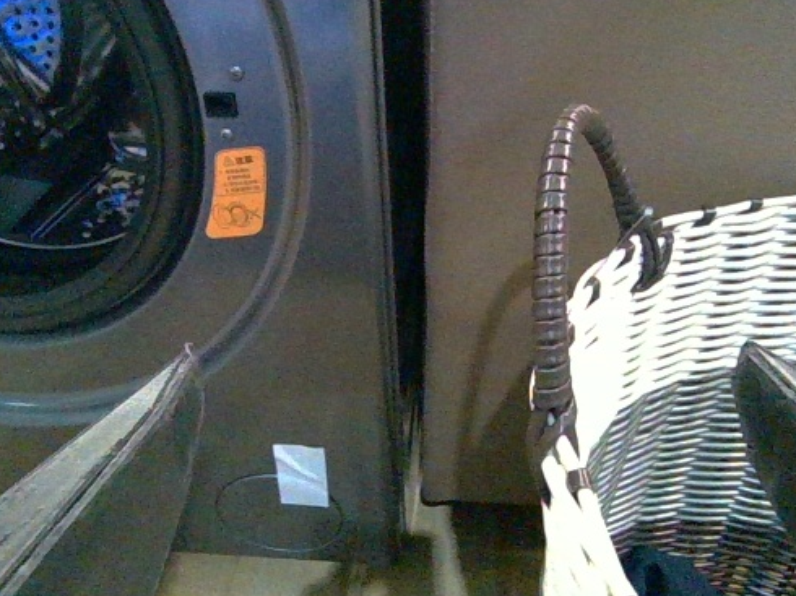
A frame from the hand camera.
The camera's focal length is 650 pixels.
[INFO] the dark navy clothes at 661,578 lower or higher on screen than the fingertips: Lower.
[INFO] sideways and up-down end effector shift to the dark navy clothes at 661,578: Right by 0.163 meters, then down by 0.343 meters.
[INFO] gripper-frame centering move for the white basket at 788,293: Right by 0.224 meters, then down by 0.160 meters.
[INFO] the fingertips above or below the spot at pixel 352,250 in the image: Below.
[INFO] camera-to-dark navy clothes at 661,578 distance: 0.417 meters.
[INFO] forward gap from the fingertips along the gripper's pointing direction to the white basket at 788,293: 0.234 meters.
